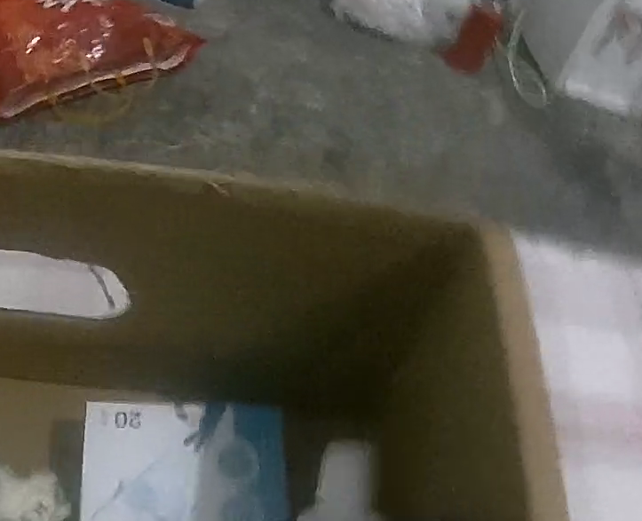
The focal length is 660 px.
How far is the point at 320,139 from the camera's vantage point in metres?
1.038

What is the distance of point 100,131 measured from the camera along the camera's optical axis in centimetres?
94.0

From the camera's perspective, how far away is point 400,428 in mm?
206

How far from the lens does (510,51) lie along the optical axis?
4.618ft

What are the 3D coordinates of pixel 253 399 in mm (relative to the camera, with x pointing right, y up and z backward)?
(-24, -49, -232)

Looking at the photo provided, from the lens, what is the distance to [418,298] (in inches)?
7.79

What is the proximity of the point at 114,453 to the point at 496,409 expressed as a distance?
0.127 meters

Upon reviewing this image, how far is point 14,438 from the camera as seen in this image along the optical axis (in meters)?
0.211

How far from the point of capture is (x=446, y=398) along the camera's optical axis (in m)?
0.178

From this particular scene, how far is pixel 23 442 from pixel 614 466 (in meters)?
0.247

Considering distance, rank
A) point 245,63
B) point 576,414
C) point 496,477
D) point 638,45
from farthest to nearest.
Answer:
point 638,45, point 245,63, point 576,414, point 496,477

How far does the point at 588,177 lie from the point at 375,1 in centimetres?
55.1

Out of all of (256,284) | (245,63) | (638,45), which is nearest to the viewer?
(256,284)

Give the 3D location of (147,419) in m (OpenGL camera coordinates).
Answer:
(-0.059, -0.052, -0.216)

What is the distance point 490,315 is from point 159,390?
0.404 feet

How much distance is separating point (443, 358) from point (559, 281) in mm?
173

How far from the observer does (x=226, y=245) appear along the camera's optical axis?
188mm

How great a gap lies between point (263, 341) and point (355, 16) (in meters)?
1.220

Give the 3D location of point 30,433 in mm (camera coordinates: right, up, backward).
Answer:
(-103, -57, -213)

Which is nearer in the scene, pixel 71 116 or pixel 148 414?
pixel 148 414

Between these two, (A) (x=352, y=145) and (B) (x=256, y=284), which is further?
(A) (x=352, y=145)

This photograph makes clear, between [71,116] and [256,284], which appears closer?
[256,284]

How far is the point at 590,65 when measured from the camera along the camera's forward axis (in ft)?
4.394
